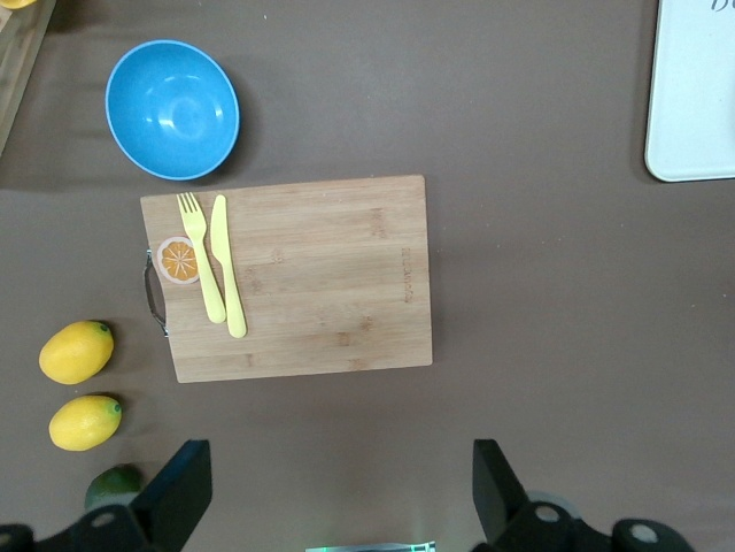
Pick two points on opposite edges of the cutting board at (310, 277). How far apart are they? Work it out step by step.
Physical size ≈ 32.5 cm
Endpoints: (160, 288), (428, 270)
Size in pixels = √((428 - 160)² + (288 - 270)²) = 269 px
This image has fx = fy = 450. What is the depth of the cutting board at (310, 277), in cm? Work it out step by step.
Depth = focal length × physical size / size in pixels = 450 × 32.5 / 269 = 54.4 cm
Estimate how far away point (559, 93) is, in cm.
50.2
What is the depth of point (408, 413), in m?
0.60
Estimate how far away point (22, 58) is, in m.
0.47
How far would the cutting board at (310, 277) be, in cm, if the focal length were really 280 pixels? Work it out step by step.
Depth = focal length × physical size / size in pixels = 280 × 32.5 / 269 = 33.8 cm
